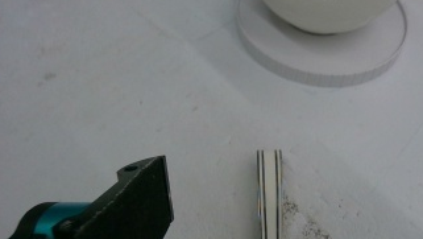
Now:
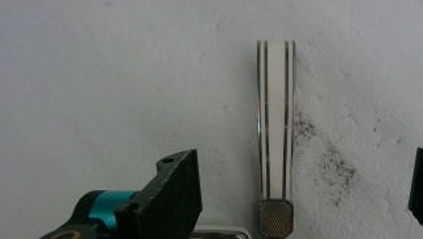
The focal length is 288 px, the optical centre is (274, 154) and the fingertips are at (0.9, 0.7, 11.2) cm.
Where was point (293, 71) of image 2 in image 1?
[280, 168]
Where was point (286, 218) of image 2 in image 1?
out of view
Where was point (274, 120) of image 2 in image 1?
[269, 200]
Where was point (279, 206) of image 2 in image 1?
out of view
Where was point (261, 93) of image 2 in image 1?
[260, 182]
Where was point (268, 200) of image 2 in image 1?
out of view
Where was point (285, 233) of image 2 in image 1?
out of view
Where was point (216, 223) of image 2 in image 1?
out of view
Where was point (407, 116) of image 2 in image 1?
[361, 196]
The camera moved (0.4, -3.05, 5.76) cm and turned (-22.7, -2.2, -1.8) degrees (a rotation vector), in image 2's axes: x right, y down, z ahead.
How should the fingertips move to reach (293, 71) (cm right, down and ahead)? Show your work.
Match in image 1: (280, 168)
Lens distortion: small
Without the rotation = (280, 168) rotated by (22.7, 2.2, 1.8) degrees = (293, 50)
Parallax in y = 50 - 71 = -21 px
Pixels from centre = 50 - 154 = -104 px
Depth = (focal length * move down - pixels from centre * move ahead) / parallax = (288 * (-3.05) - (-104) * 5.76) / (-21) = (-878.4 - (-599.04)) / (-21) = -279.36 / (-21) = 13.3 cm
Right of the camera = (x - centre x) * depth / focal length = (293 - 274) * 13.3 / 288 = 0.9 cm
Down from the camera = (y - centre y) * depth / focal length = (71 - 154) * 13.3 / 288 = -3.8 cm
From the fingertips = (right, down, depth) - fingertips = (0.9, -3.8, 13.3) - (0.9, 0.7, 11.2) = (0.0, -4.5, 2.1) cm
Between the fingers? no
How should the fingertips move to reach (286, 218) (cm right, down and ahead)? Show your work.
Match in image 1: out of view, so can't triangulate
Estimated depth ~ 13.1 cm
Right of the camera = (x - centre x) * depth / focal length = (286 - 274) * 13.1 / 288 = 0.5 cm
Down from the camera = (y - centre y) * depth / focal length = (218 - 154) * 13.1 / 288 = 2.9 cm
From the fingertips = (right, down, depth) - fingertips = (0.5, 2.9, 13.1) - (0.9, 0.7, 11.2) = (-0.4, 2.2, 1.9) cm
Between the fingers? no
